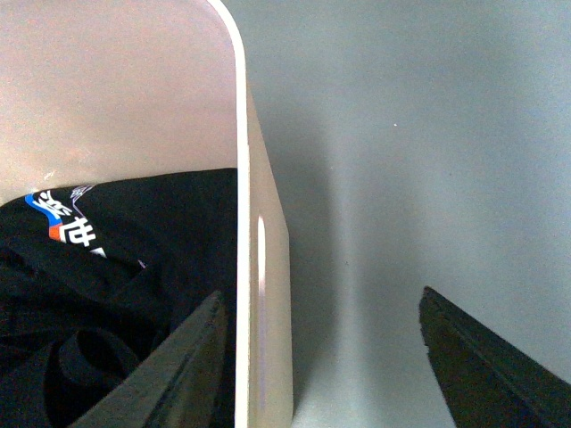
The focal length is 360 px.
The side of the gripper that the T-shirt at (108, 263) is on is the left.
Counting only the direction the gripper points, the T-shirt is ahead of the jaw tips by 15 cm.
